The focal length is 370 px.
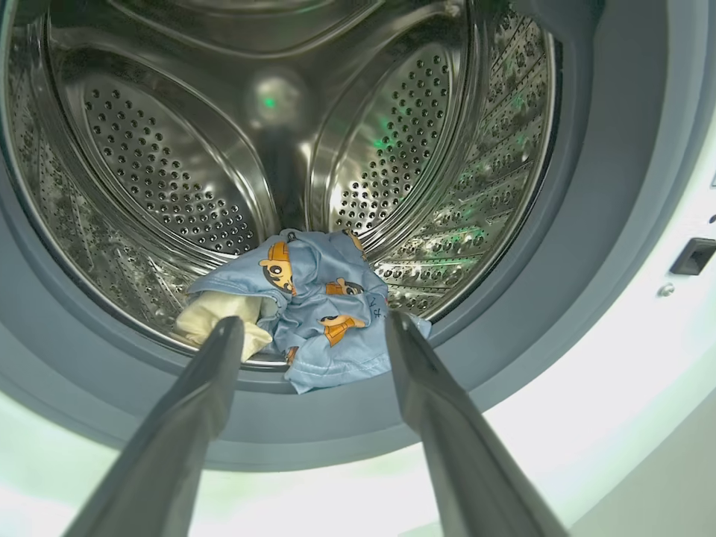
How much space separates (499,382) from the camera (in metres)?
0.217

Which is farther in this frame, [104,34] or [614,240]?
[104,34]

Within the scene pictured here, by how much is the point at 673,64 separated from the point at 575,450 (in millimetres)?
231

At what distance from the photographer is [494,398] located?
0.224 meters

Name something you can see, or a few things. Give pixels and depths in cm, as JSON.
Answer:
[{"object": "gasket", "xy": [333, 428], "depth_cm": 23.0}]

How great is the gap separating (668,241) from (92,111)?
1.437 ft

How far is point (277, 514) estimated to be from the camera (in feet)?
0.789

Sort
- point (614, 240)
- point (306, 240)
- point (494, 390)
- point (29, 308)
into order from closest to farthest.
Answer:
point (29, 308)
point (614, 240)
point (494, 390)
point (306, 240)

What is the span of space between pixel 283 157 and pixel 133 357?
11.04 inches

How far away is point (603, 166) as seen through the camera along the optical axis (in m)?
0.172

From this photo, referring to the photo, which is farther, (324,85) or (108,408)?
(324,85)

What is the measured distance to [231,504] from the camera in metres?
0.221

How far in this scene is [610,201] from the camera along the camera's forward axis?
6.72 inches

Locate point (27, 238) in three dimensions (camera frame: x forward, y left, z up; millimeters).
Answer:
(144, 146, 13)

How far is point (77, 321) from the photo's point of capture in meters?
0.167

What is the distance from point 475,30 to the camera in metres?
0.358

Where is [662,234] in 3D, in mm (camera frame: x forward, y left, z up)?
(177, -143, 16)

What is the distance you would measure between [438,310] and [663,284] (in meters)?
0.127
